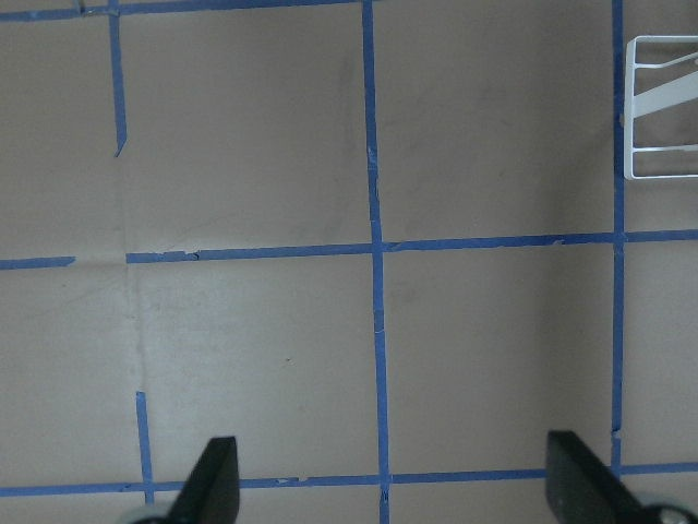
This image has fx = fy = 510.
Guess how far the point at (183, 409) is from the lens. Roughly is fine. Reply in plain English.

The point at (183, 409) appears at a camera distance of 51 cm.

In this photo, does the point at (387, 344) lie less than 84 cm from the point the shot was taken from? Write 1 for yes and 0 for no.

1

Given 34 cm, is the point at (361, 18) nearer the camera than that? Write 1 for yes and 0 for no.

0

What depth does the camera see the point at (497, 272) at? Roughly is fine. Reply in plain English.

The estimated depth of the point at (497, 272) from the camera is 50 cm.

